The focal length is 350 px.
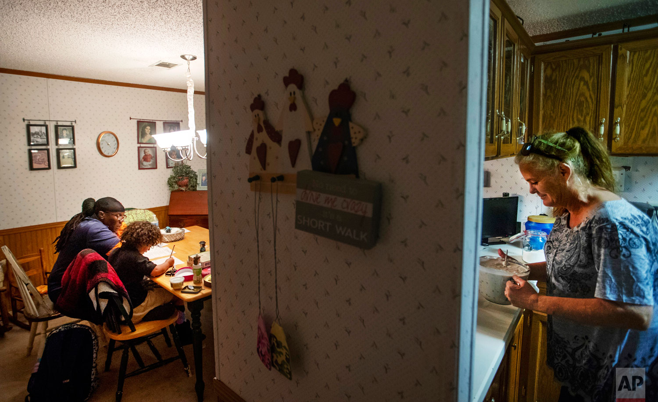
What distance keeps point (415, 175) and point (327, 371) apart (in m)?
0.65

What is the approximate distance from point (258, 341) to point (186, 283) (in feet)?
5.23

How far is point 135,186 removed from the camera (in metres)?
5.30

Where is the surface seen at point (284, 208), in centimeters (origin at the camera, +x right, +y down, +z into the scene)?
(-14, 2, 107)

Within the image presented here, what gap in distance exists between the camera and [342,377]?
1.00 metres

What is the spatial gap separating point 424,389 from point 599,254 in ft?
2.68

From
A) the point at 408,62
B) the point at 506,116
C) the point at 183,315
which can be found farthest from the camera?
the point at 183,315

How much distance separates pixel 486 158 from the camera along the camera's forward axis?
5.42 ft

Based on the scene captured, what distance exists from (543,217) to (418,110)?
2463 mm

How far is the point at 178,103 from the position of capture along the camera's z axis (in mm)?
5742

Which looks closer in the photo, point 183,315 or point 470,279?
point 470,279

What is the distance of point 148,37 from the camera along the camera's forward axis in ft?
9.80

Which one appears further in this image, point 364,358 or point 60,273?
point 60,273

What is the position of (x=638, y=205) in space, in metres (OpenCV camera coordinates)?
(2.05, 0.03, 2.30)

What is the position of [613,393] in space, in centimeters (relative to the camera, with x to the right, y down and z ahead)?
(104, 70, 127)

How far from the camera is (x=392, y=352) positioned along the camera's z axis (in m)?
0.88

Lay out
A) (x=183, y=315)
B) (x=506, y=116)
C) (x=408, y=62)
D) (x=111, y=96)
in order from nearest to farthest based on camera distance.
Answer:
(x=408, y=62), (x=506, y=116), (x=183, y=315), (x=111, y=96)

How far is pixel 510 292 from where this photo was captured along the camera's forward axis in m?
1.43

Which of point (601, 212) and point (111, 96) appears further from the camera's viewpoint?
point (111, 96)

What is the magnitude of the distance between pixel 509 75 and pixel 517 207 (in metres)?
1.27

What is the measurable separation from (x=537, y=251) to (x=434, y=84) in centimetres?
224

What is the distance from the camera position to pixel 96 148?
484 centimetres

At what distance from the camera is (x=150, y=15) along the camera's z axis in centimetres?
249
